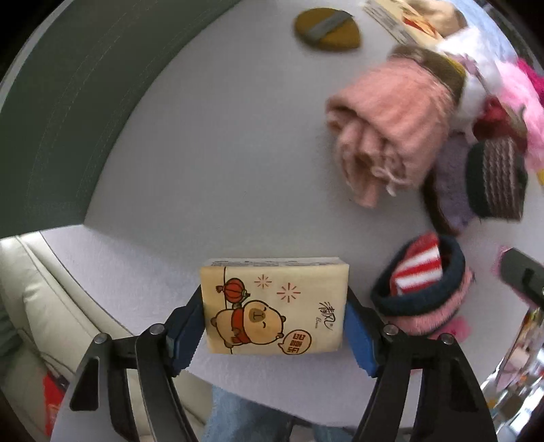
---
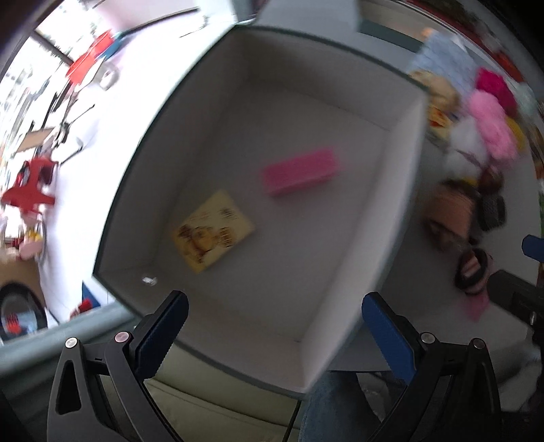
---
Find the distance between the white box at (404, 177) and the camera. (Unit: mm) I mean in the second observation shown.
131 mm.
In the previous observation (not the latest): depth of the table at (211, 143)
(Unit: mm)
Approximately 104 mm.
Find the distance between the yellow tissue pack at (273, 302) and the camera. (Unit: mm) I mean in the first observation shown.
Somewhere near 95 mm.
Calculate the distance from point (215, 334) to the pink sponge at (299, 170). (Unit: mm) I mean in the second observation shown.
I get 156 mm.
